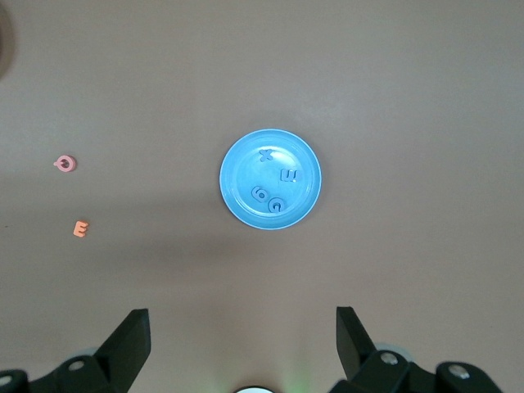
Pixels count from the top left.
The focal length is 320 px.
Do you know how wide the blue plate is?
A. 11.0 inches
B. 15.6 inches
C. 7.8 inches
C
